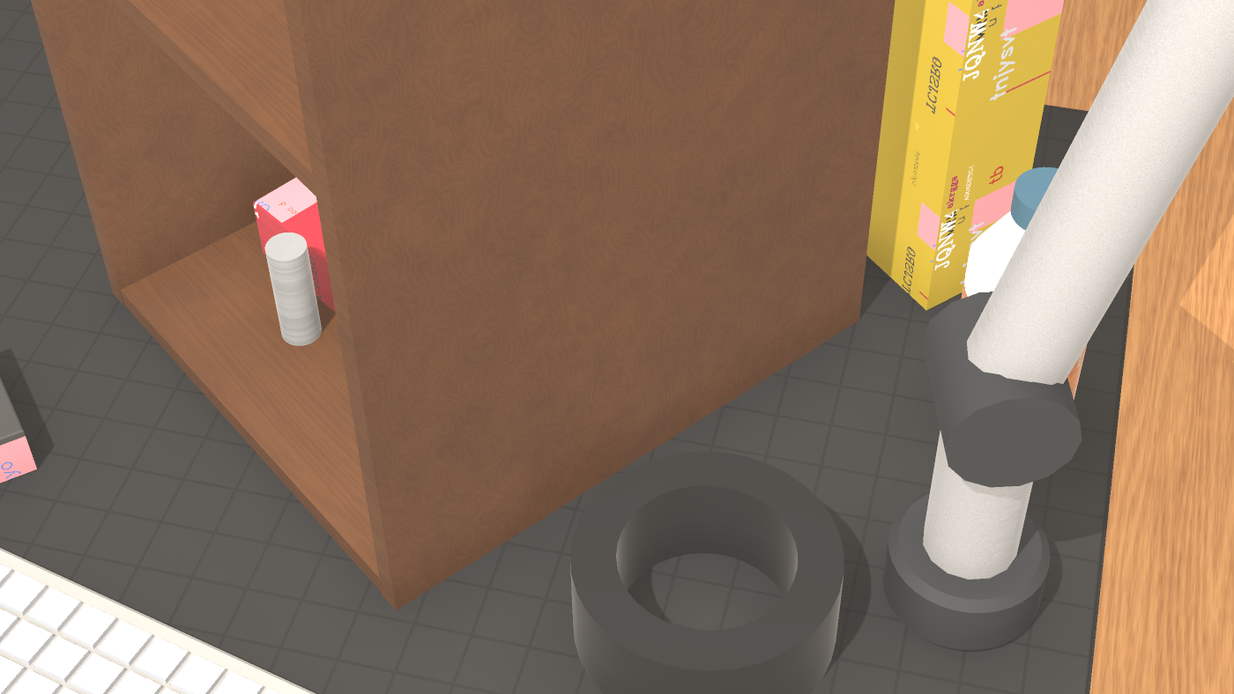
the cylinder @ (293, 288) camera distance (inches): 36.5
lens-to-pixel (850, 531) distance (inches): 34.9
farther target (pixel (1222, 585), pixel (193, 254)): pixel (1222, 585)
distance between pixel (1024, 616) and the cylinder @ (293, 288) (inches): 14.5
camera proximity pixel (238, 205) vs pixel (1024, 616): pixel (1024, 616)
